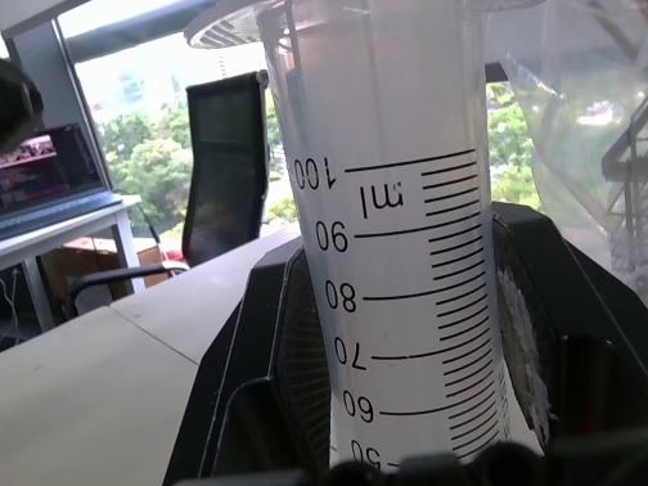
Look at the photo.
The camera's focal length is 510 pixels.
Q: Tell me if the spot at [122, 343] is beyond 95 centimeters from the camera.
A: No
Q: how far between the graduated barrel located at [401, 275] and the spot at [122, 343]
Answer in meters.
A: About 0.471 meters
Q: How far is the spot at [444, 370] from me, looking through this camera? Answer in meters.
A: About 0.089 meters
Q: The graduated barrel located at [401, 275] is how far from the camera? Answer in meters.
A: About 0.083 meters
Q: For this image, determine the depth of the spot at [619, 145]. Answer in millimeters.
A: About 251 millimeters
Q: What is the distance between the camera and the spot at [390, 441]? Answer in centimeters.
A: About 9.3 centimeters
